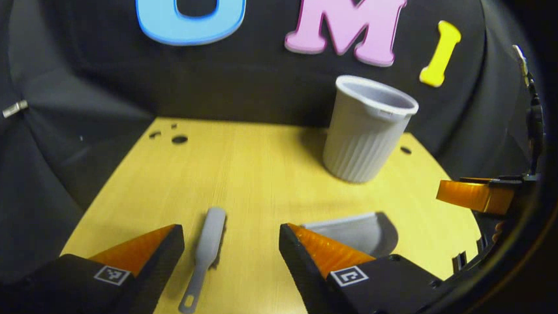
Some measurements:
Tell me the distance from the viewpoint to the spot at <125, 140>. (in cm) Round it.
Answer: 56 cm
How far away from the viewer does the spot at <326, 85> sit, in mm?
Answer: 506 mm
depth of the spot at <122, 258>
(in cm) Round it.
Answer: 7 cm
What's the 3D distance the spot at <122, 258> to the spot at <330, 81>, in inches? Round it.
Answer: 22 in
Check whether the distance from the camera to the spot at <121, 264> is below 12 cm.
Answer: yep
